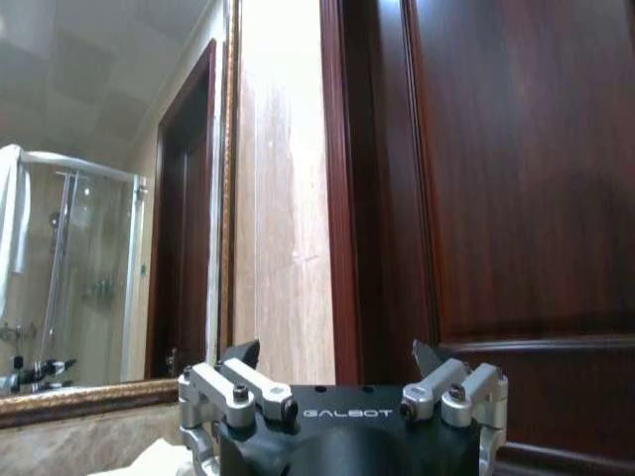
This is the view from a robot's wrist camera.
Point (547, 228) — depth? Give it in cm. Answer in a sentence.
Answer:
Point (547, 228) lies at roughly 55.9 cm from the camera.
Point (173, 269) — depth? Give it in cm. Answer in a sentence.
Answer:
Point (173, 269) lies at roughly 172.3 cm from the camera.
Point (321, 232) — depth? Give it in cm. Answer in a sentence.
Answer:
Point (321, 232) lies at roughly 86.4 cm from the camera.
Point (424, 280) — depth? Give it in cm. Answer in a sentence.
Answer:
Point (424, 280) lies at roughly 72.2 cm from the camera.
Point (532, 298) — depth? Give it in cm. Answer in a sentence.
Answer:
Point (532, 298) lies at roughly 56.4 cm from the camera.
